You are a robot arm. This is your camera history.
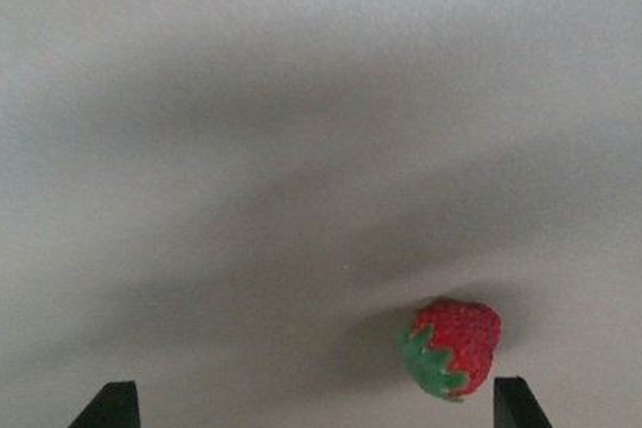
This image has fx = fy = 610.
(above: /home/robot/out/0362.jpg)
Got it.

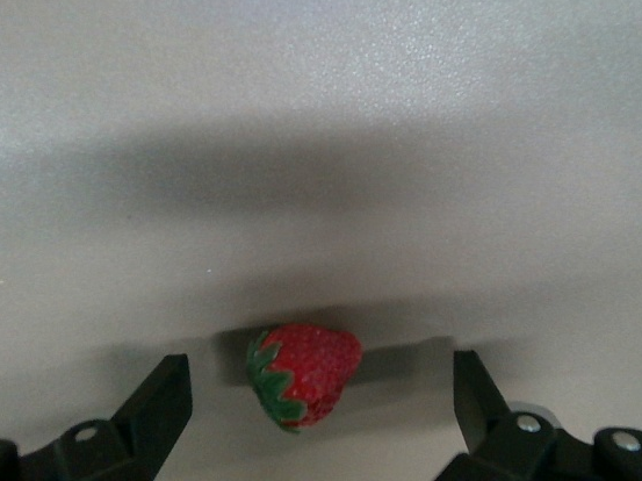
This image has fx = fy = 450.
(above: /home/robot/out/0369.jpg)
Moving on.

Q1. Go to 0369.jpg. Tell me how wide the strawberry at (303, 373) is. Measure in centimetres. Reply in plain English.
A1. Approximately 3.3 cm.

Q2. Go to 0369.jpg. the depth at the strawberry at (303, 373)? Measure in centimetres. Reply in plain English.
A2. Maybe 13.2 cm.

